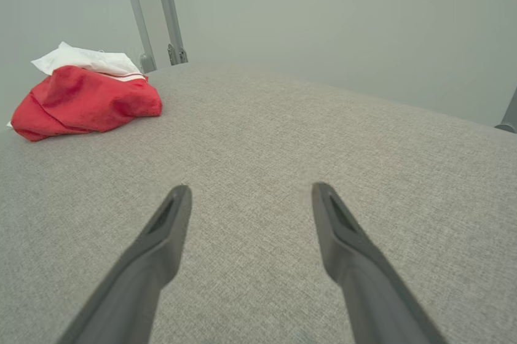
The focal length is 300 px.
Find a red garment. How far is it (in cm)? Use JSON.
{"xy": [80, 101], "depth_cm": 34.6}
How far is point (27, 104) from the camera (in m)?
0.365
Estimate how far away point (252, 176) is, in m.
0.258
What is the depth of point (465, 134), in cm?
29.0
